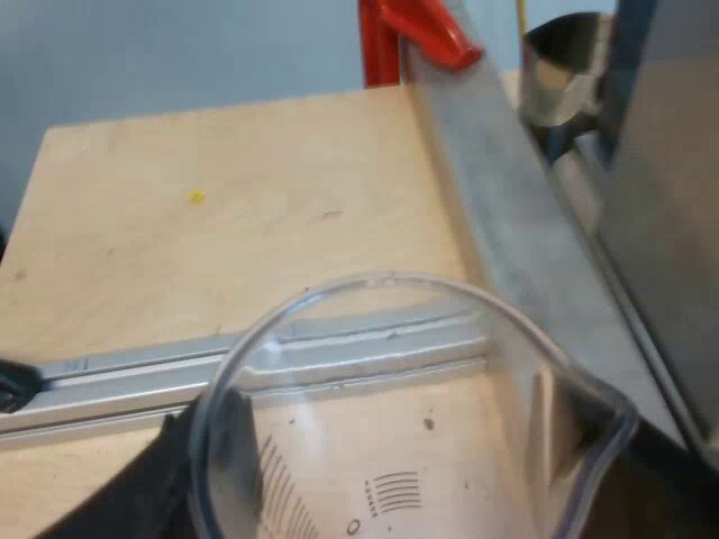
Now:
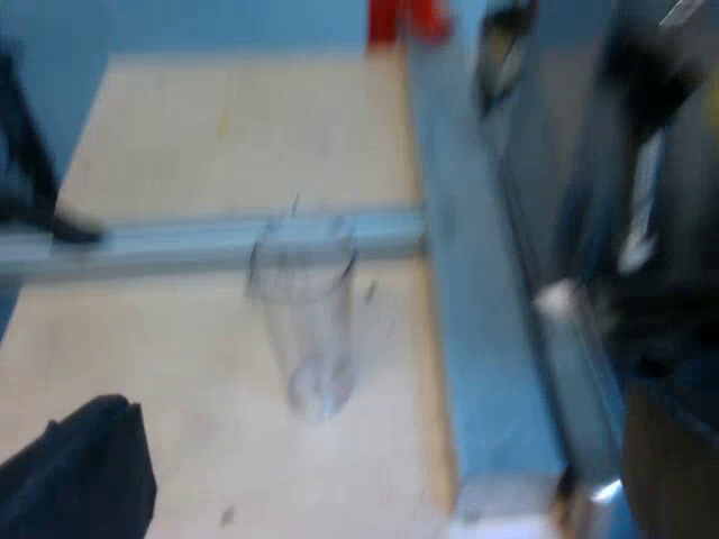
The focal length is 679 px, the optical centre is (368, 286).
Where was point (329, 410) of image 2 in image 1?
out of view
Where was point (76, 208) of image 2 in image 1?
[7, 335]
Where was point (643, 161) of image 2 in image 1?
out of view
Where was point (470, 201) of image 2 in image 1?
[555, 291]
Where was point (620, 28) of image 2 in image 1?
out of view
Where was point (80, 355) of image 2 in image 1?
out of view
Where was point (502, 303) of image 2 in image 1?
hidden
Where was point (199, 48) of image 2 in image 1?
[164, 93]
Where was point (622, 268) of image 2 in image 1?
out of view
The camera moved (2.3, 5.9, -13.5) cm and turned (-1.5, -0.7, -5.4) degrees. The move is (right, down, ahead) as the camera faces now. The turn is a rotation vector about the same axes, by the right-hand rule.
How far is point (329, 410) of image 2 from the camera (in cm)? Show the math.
Same point in image 1: out of view, so can't triangulate
Depth by eye ~ 41.3 cm
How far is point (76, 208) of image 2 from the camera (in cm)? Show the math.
Same point in image 1: (7, 335)
Lens distortion: small
Without the rotation = (7, 335) rotated by (1.5, 0.7, 5.4) degrees = (16, 283)
Shift in y = 283 - 208 = 75 px
Pixels from centre = 283 - 286 = -3 px
Depth = (focal length * move down - pixels from centre * move ahead) / shift = (679 * 5.9 - (-3) * (-13.5)) / 75 = (4006.1 - 40.5) / 75 = 3965.6 / 75 = 52.9 cm
